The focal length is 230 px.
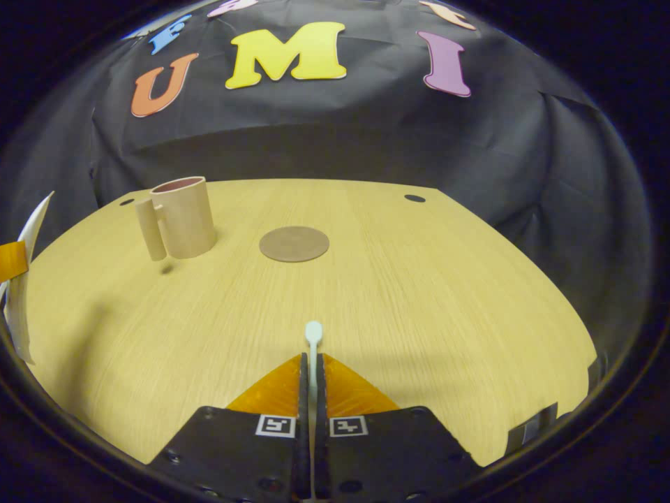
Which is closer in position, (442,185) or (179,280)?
(179,280)

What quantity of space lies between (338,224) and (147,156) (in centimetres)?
71.4

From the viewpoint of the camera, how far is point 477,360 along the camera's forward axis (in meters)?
0.14

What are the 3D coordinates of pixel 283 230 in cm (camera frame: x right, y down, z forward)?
(-7.2, -3.4, 30.8)

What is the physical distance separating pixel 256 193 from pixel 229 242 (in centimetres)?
22.9

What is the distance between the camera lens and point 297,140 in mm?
522

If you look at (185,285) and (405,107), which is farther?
(405,107)

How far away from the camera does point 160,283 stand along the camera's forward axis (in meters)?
0.19

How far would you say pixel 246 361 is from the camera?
0.13 m

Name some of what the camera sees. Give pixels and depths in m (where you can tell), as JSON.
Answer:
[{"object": "cup", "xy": [179, 216], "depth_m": 0.211}, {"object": "toothpaste", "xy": [22, 279]}]

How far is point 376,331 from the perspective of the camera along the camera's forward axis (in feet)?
0.55

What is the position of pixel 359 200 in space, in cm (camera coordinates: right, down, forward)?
(5.1, -11.6, 44.2)

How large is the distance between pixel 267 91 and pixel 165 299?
61.5 cm

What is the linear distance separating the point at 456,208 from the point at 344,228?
0.31 metres

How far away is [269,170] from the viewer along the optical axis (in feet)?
1.87

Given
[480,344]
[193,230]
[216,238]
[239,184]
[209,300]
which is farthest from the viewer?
[239,184]

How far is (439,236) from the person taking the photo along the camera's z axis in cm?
32.5

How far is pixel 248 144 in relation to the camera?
0.52m
